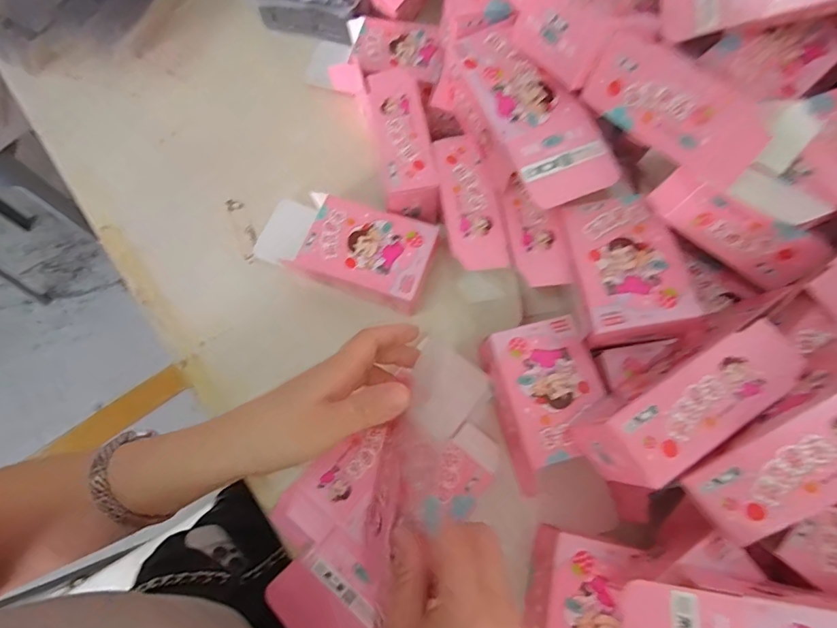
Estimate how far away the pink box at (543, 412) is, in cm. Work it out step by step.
Opposite edges: (487, 339), (535, 491)
Real size ≈ 12.6 cm
Apparent size = √((535 - 487)² + (491 - 339)²) = 159 px
Focal length ≈ 470 px
Distance from the camera = focal length · real size / apparent size = 470 · 12.6 / 159 = 37.2 cm
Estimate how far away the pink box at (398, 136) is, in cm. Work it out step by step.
Opposite edges: (389, 69), (421, 220)
Real size ≈ 14.2 cm
Apparent size = √((421 - 389)² + (220 - 69)²) = 154 px
Distance from the camera = focal length · real size / apparent size = 470 · 14.2 / 154 = 43.3 cm
